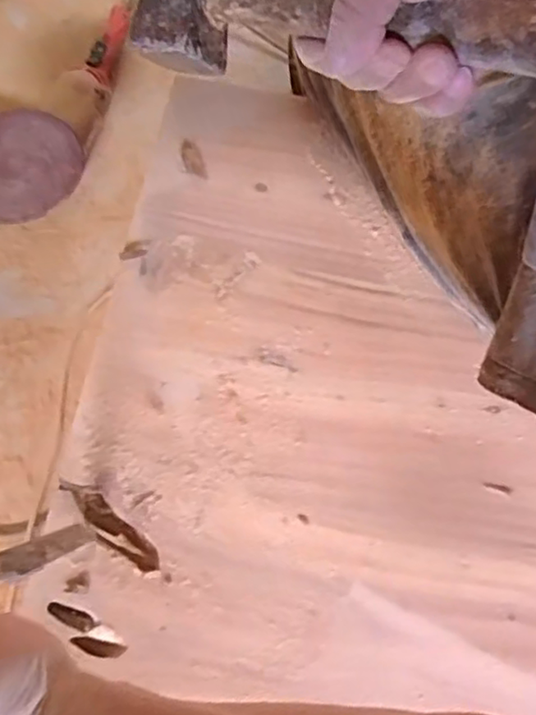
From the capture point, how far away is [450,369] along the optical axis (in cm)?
46.3

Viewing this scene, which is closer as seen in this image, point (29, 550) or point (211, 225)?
point (29, 550)

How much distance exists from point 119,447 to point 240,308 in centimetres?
12.3

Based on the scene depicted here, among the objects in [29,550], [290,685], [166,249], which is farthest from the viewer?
[166,249]

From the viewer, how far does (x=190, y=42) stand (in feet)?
1.043

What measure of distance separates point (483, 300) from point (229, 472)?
0.652 ft

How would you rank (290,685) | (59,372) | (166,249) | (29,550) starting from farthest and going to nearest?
(59,372)
(166,249)
(290,685)
(29,550)

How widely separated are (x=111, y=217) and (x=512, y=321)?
2.708 ft

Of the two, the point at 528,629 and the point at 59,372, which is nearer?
the point at 528,629

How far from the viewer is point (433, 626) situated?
43.6 cm

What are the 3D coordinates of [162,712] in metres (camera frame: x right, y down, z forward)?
(-0.034, 0.114, 0.246)

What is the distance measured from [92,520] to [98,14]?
1.028m

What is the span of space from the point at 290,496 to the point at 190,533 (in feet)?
0.223

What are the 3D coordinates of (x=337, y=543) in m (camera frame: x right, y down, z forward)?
(0.045, 0.113, 0.446)

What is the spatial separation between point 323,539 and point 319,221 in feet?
0.721

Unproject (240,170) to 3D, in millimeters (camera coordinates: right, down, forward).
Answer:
(-22, -147, 494)

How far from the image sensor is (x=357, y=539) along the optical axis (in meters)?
0.446

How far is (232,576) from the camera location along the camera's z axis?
1.452 ft

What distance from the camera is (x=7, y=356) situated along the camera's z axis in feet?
3.244

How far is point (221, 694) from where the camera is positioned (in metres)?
0.432

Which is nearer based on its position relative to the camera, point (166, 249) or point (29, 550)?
point (29, 550)

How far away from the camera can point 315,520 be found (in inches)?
17.67

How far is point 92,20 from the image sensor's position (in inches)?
44.09
